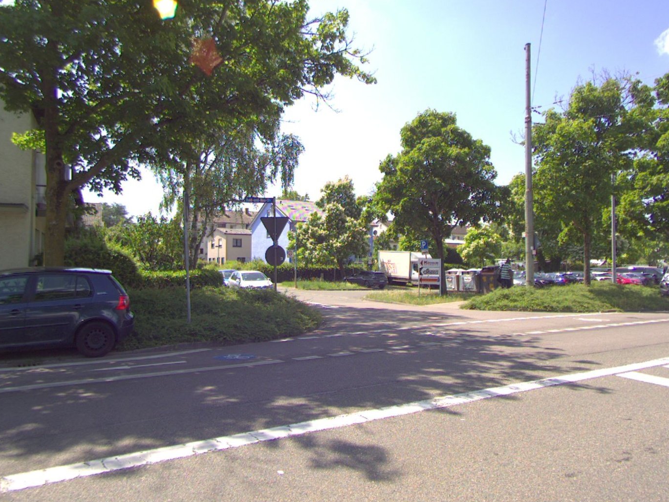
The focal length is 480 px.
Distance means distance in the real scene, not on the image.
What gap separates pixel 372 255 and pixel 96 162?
4722cm

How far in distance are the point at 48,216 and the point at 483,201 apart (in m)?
23.7

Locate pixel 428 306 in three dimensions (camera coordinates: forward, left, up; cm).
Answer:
(1846, -352, -200)

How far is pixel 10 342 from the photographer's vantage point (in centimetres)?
745

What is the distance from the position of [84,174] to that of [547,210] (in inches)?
794

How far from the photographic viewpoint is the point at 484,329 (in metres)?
11.4

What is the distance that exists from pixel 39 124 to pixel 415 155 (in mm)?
16956

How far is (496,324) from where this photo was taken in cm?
1218

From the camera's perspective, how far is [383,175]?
2721 cm

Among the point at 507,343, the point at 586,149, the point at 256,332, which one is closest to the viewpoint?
the point at 507,343

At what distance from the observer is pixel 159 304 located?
1094 cm

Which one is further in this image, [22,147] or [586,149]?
[586,149]

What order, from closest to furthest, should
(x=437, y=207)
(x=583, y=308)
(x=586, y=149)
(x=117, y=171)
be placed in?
(x=117, y=171) → (x=583, y=308) → (x=586, y=149) → (x=437, y=207)

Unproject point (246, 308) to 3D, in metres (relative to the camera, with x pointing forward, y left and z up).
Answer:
(11.45, 2.12, -1.33)

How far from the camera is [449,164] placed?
24.2 m

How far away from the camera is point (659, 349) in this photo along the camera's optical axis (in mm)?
8624

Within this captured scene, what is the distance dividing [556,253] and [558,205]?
46.3 metres

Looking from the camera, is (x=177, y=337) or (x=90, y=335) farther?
(x=177, y=337)

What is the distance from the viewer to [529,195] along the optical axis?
75.4 ft

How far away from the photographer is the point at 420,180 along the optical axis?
940 inches

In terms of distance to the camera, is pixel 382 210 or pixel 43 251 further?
pixel 382 210

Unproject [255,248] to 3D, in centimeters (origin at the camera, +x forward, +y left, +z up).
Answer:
(6503, 1074, 34)

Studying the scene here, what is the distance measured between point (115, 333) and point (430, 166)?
20.0 metres
